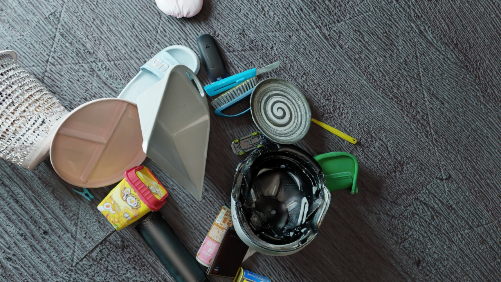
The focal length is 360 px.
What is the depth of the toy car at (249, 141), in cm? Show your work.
Opposite edges: (232, 150), (265, 137)
Actual size parallel to the image plane ≈ 9.1 cm
Size in pixels = √((265 − 232)² + (150 − 137)²) = 35 px
Depth = focal length × actual size / size in pixels = 360 × 9.1 / 35 = 93.6 cm
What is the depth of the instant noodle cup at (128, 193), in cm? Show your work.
Opposite edges: (108, 221), (157, 178)
Actual size parallel to the image plane ≈ 15.3 cm
Size in pixels = √((157 − 108)² + (221 − 178)²) = 65 px
Depth = focal length × actual size / size in pixels = 360 × 15.3 / 65 = 84.7 cm
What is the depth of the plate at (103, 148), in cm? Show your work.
Opposite edges: (49, 155), (145, 155)
Actual size parallel to the image plane ≈ 21.7 cm
Size in pixels = 145 − 49 = 96 px
Depth = focal length × actual size / size in pixels = 360 × 21.7 / 96 = 81.4 cm
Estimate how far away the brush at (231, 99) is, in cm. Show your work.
Opposite edges: (212, 106), (257, 81)
Actual size parallel to the image plane ≈ 13.1 cm
Size in pixels = √((257 − 212)² + (106 − 81)²) = 51 px
Depth = focal length × actual size / size in pixels = 360 × 13.1 / 51 = 92.5 cm
